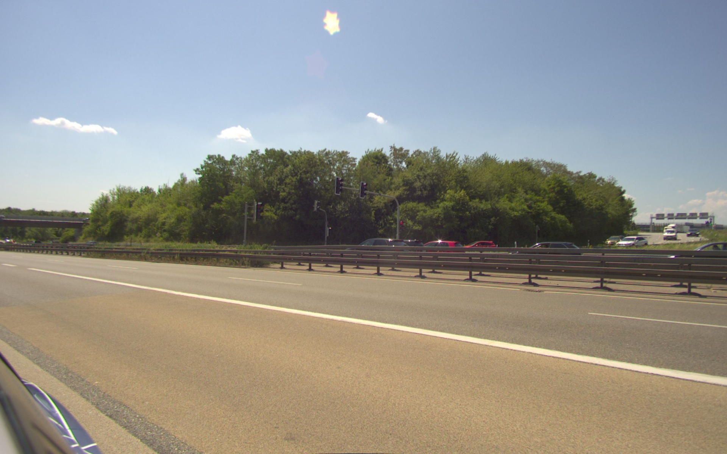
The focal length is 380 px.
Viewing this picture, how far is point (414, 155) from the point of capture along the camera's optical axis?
71.8m

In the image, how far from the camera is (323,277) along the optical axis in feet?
51.6

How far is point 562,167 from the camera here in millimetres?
71566

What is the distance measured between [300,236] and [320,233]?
3.24m

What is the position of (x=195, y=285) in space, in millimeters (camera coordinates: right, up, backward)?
(-5176, -1855, -12048)

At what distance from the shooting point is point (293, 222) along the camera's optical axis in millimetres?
57339

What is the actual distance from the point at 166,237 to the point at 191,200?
332 inches

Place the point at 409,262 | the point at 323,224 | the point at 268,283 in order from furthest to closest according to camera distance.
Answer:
the point at 323,224
the point at 409,262
the point at 268,283

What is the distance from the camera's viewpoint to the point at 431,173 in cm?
5940

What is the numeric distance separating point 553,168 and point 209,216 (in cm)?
6346

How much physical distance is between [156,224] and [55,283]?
6816cm

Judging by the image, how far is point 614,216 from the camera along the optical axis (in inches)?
2755

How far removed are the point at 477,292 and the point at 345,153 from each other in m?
51.8

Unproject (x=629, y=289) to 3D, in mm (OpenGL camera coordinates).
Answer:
(7848, -1784, -10927)

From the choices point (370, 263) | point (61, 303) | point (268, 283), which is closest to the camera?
point (61, 303)

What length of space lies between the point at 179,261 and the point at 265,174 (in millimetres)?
37963

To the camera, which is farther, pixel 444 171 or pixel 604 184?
pixel 604 184

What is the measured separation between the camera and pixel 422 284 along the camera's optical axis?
42.8 ft

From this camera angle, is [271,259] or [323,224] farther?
[323,224]

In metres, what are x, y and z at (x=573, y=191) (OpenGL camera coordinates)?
(35.45, 5.50, -62.16)

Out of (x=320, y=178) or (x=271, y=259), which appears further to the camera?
(x=320, y=178)

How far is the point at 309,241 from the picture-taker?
56102 millimetres

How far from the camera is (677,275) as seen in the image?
997 cm
